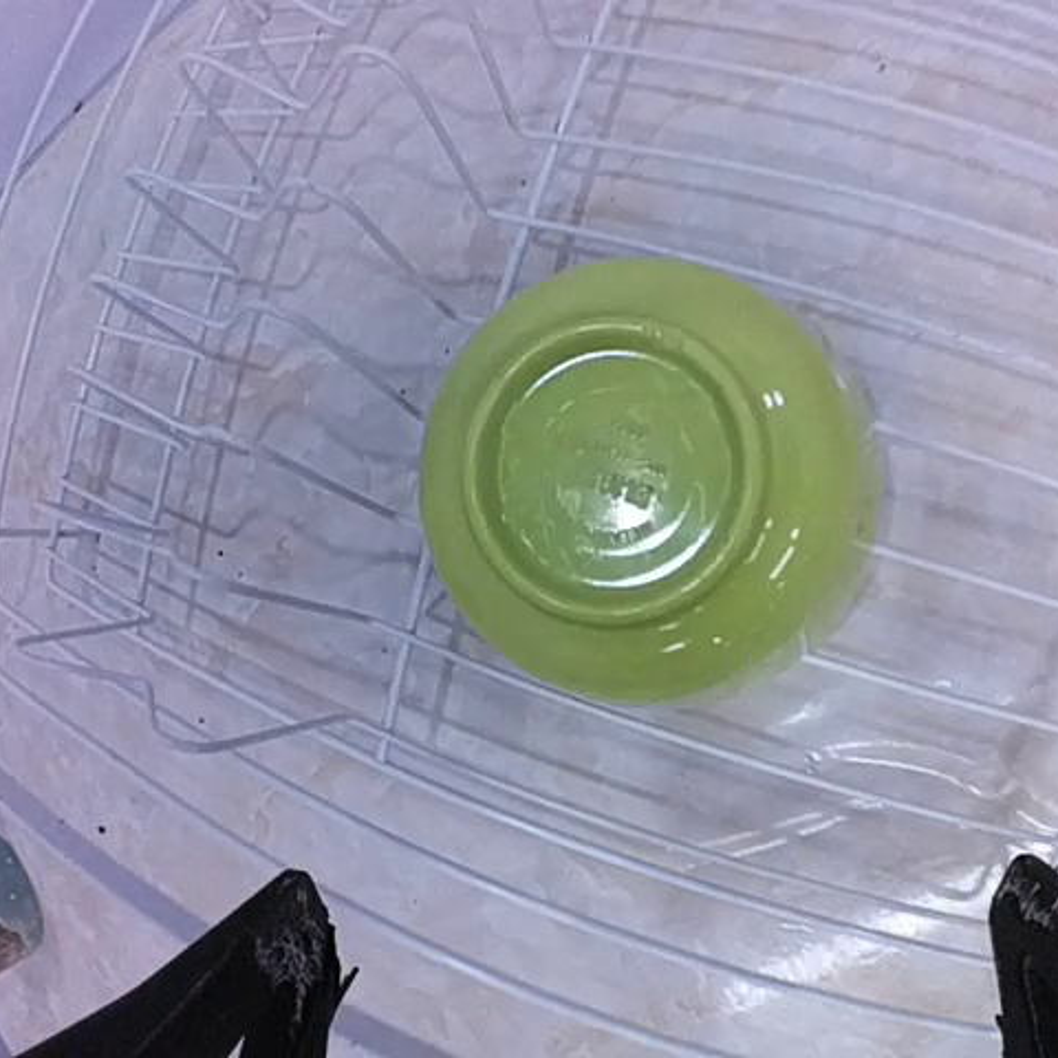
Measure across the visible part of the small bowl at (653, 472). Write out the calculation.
Real size ≈ 9.0 cm
Opposite edges: (582, 270), (711, 689)
Size in pixels = √((711 − 582)² + (689 − 270)²) = 438 px
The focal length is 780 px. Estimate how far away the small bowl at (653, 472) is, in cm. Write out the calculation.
Depth = focal length × real size ÷ size in pixels = 780 × 9.0 ÷ 438 = 16.0 cm
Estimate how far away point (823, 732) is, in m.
0.21
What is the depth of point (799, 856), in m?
0.22
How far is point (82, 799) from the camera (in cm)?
27.5
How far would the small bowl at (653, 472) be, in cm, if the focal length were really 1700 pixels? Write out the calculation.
Depth = focal length × real size ÷ size in pixels = 1700 × 9.0 ÷ 438 = 34.9 cm
